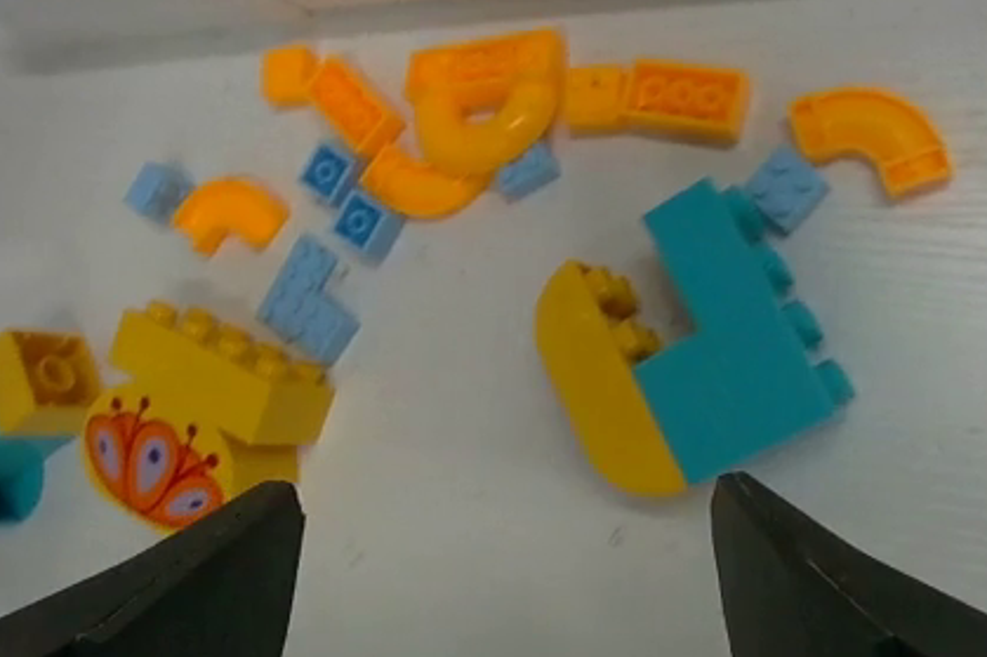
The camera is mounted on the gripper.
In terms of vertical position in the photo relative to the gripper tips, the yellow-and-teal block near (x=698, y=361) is further up.
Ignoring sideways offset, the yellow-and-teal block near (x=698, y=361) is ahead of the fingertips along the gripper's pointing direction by 2.4 in.
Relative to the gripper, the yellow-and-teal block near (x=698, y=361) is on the right.
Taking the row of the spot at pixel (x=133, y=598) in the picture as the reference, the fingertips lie above it.
